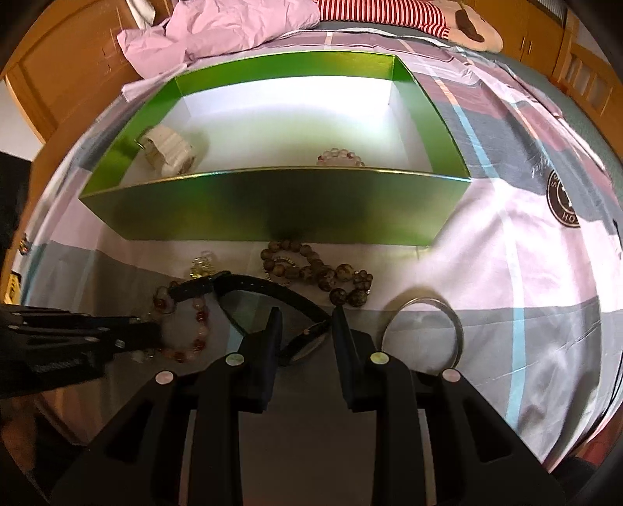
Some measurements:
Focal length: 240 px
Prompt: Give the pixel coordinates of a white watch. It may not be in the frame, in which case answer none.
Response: (169, 152)

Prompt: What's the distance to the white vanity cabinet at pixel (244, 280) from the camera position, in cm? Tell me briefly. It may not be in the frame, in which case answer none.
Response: none

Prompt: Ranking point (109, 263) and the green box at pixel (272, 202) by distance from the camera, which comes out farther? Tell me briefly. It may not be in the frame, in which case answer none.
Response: Probably point (109, 263).

